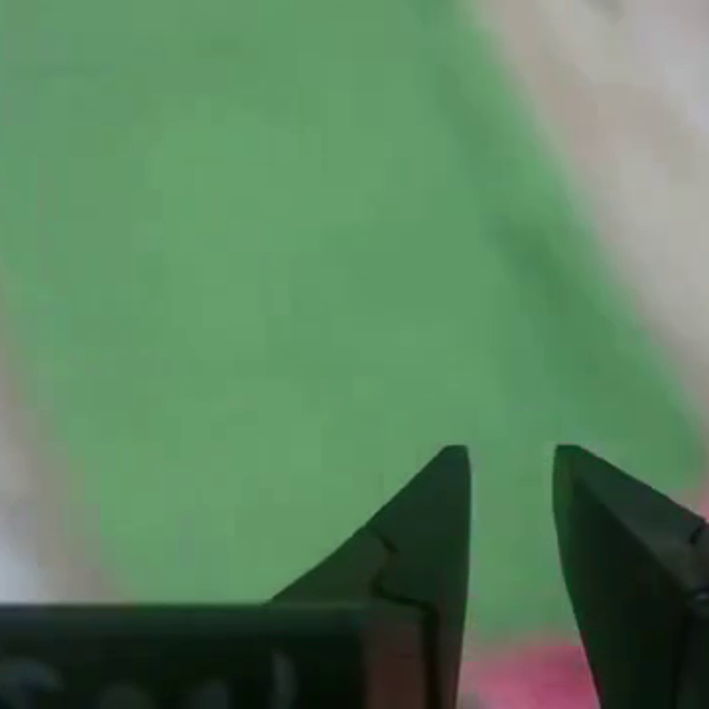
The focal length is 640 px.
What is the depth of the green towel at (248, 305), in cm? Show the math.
True span ≈ 16.5 cm
Edge pixels: (29, 398), (557, 175)
Span in pixels = √((557 - 29)² + (398 - 175)²) = 573 px
Depth = focal length × true span / span in pixels = 640 × 16.5 / 573 = 18.4 cm
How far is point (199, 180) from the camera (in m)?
0.183
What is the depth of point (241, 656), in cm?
3.4
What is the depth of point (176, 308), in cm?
18.3
